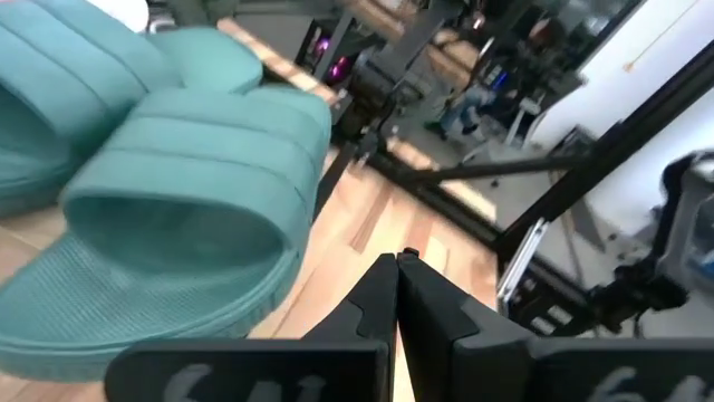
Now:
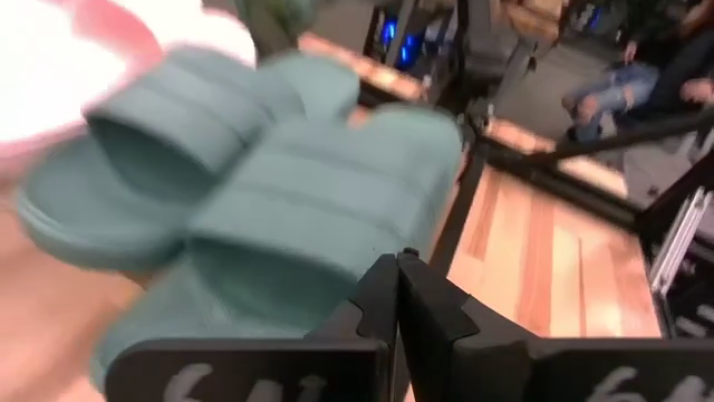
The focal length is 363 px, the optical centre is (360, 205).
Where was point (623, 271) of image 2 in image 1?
[478, 280]
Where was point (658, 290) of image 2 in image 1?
[502, 298]
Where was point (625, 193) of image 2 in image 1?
[493, 218]
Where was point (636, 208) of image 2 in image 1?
[498, 230]
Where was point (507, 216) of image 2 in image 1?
[391, 220]
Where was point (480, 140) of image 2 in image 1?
[380, 152]
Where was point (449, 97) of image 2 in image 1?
[355, 107]
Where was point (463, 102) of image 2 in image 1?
[369, 114]
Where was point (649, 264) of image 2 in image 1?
[499, 276]
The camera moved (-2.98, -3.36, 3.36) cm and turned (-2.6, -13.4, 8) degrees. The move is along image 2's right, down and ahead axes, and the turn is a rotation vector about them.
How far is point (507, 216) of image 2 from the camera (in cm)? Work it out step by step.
In image 1: (391, 220)
Lens distortion: small
Without the rotation = (391, 220) rotated by (2.6, 13.4, -8) degrees = (480, 193)
Parallax in x = 480 - 507 = -27 px
Pixels from centre = 480 - 360 = 120 px
Depth = (focal length · move right - pixels from centre · move ahead) / parallax = (363 · (-2.98) - 120 · 3.36) / (-27) = (-1081.74 - 403.2) / (-27) = -1484.94 / (-27) = 55.0 cm
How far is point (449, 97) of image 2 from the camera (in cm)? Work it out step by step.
In image 1: (355, 107)
Lens distortion: small
Without the rotation = (355, 107) rotated by (2.6, 13.4, -8) degrees = (426, 83)
Parallax in x = 426 - 449 = -23 px
Pixels from centre = 426 - 360 = 66 px
Depth = (focal length · move right - pixels from centre · move ahead) / parallax = (363 · (-2.98) - 66 · 3.36) / (-23) = (-1081.74 - 221.76) / (-23) = -1303.5 / (-23) = 56.7 cm
